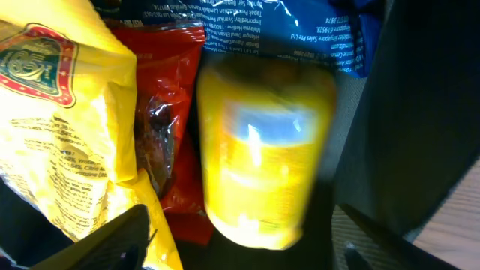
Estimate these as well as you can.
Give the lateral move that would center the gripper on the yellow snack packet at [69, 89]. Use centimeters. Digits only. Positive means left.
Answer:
4.5
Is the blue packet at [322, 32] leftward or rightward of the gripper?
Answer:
right
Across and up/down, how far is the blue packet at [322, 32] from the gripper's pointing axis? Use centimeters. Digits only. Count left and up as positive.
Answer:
-2.9, 6.8
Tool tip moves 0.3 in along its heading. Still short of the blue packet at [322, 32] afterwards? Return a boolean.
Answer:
True
